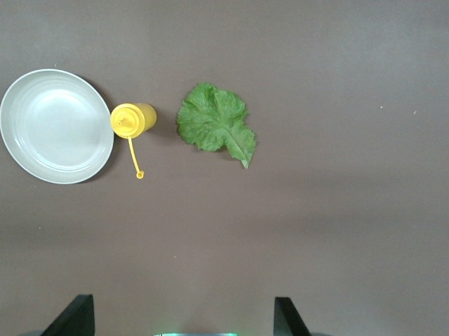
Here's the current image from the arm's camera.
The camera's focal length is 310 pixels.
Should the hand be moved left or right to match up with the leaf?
The leaf? right.
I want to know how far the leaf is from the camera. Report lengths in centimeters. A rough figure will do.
The camera is 54 cm from the leaf.
